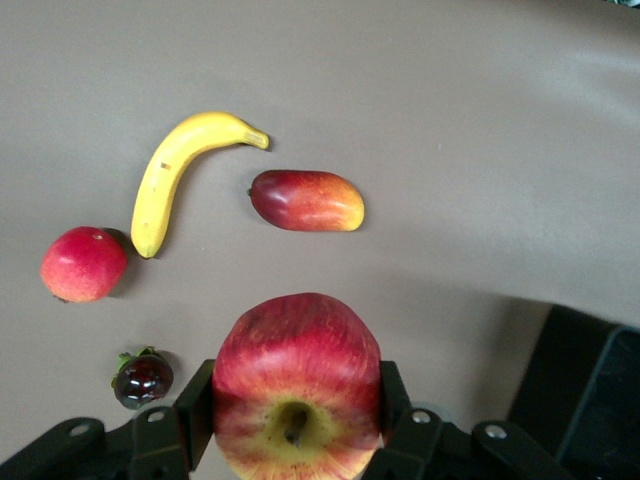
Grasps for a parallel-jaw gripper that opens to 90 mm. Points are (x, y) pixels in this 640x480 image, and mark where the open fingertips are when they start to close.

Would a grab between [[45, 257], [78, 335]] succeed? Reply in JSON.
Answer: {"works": false, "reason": "slips"}

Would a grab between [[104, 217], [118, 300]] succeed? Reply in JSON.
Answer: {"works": false, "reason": "slips"}

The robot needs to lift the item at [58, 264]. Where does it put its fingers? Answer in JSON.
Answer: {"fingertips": [[71, 223], [100, 304]]}

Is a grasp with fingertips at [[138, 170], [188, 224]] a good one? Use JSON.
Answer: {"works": true}

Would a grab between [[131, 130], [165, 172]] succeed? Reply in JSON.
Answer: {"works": false, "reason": "finger_hits_object"}

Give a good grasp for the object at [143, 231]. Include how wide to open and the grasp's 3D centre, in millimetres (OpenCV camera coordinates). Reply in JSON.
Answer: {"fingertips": [[156, 146], [193, 185]], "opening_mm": 58, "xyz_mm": [-164, -87, 429]}

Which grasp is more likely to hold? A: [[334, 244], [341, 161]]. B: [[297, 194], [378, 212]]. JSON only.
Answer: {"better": "A", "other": "finger_hits_object"}

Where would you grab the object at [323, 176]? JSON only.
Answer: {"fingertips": [[304, 239], [308, 161]]}

